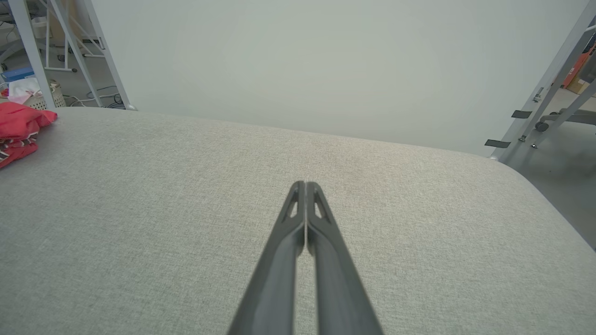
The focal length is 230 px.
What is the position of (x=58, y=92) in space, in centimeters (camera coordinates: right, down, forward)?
(-126.4, -39.5, 115.0)

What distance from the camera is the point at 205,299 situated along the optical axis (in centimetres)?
19.9

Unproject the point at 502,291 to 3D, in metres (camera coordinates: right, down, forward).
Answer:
(0.206, 0.126, 0.220)

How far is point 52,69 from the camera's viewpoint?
1.827 m

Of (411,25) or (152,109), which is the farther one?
(152,109)

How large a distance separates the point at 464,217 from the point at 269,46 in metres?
0.557

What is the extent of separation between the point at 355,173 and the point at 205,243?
227 millimetres

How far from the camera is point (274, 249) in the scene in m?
0.073

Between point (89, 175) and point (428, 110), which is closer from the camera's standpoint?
point (89, 175)

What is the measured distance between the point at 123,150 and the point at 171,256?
22.8cm

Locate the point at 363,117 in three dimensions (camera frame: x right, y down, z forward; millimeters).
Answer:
(191, -143, 657)

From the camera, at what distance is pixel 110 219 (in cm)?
25.3

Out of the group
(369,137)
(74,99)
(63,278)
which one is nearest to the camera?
(63,278)

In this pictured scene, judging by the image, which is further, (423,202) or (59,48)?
(59,48)

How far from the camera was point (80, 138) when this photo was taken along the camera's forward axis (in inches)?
15.04

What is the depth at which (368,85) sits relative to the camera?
1.976ft

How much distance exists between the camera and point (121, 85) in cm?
74.3

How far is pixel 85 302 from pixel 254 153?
0.258 meters

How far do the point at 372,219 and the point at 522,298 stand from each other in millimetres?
162

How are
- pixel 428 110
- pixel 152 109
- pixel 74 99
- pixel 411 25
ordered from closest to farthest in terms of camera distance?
1. pixel 411 25
2. pixel 428 110
3. pixel 152 109
4. pixel 74 99

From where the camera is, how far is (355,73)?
0.588 meters

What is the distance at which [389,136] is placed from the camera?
67.9 centimetres

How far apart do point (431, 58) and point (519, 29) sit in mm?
179
